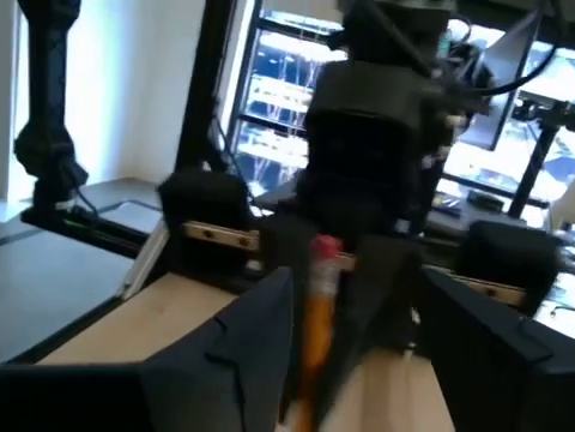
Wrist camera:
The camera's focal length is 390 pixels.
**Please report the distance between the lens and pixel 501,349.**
0.06 meters

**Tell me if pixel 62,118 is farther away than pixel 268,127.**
no

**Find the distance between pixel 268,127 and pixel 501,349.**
3.65 meters

